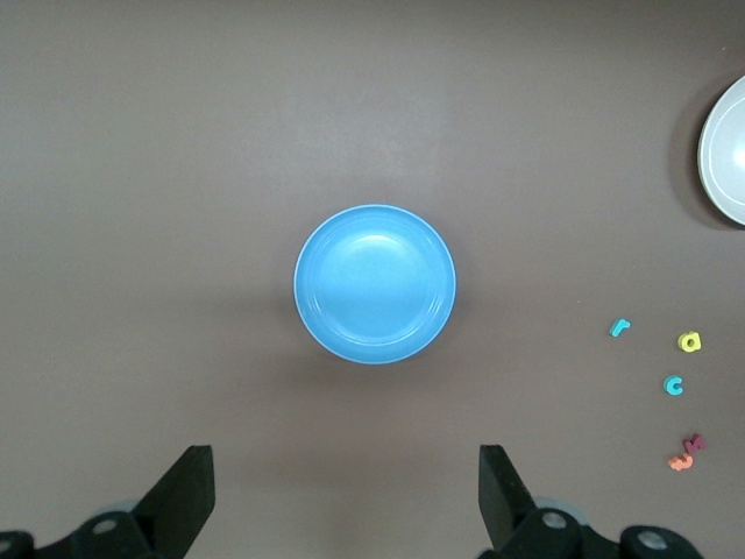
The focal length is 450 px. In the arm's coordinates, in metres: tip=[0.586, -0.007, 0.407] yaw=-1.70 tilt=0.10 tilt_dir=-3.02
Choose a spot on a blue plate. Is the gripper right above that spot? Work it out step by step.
Blue plate: pixel (376, 270)
Spot straight below the gripper: (359, 274)
Gap right in the image ~ 0.021 m
Gap up in the image ~ 0.005 m
Image right, in the arm's axes = (cos(yaw), sin(yaw)) = (cos(-1.70), sin(-1.70)) = (-0.129, -0.992)
Image up, in the arm's axes = (-sin(yaw), cos(yaw)) = (0.992, -0.129)
Move = gap right * image right + gap up * image up = 0.021 * (-0.129, -0.992) + 0.005 * (0.992, -0.129) = (0.002, -0.021) m
Goal = tip + move = (0.586, -0.007) + (0.002, -0.021) = (0.588, -0.028) m
Length of the move = sqrt(0.002**2 + (-0.021)**2) = 0.021 m
Lined up (within 0.02 m)? 0.021 >= 0.02, so no
